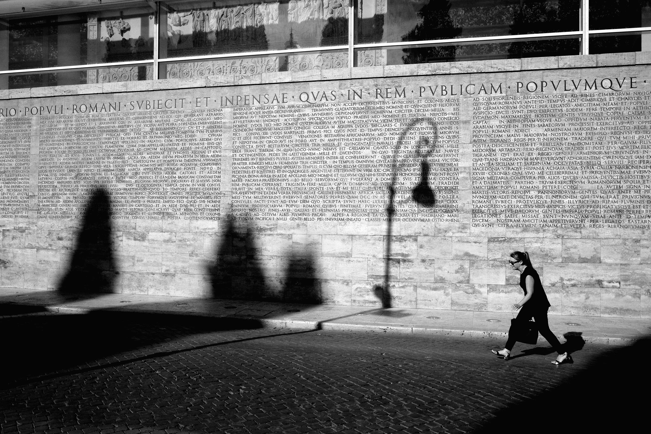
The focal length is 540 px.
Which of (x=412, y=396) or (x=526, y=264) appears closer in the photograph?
(x=412, y=396)

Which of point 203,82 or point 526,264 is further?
point 203,82

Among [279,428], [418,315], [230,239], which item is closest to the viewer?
[279,428]

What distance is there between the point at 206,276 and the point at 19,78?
824 centimetres

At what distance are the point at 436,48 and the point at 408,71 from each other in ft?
3.19

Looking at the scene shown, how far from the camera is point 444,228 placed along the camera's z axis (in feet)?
40.0

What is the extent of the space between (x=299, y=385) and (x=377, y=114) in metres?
7.95

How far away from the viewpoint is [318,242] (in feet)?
42.2

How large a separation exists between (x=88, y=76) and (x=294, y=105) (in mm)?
6156

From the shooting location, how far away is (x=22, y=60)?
50.9 feet

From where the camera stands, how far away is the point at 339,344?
29.1 feet

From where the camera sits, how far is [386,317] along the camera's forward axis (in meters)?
11.0

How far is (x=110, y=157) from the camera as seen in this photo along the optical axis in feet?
47.0

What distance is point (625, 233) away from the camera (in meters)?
11.4

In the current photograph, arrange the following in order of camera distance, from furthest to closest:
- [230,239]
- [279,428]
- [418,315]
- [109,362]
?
[230,239] > [418,315] > [109,362] > [279,428]

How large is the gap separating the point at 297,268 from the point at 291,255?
1.17 feet

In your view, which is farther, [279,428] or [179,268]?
[179,268]

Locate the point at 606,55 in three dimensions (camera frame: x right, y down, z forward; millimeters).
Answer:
(6100, -3501, 11695)

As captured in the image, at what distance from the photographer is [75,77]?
15031mm

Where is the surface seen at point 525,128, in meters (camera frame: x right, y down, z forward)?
(4.44, -1.97, 11.94)

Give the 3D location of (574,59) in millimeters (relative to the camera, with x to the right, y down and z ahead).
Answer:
(5468, -3457, 11812)

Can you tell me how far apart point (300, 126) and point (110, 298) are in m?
6.29

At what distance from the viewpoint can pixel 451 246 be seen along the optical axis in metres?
12.1
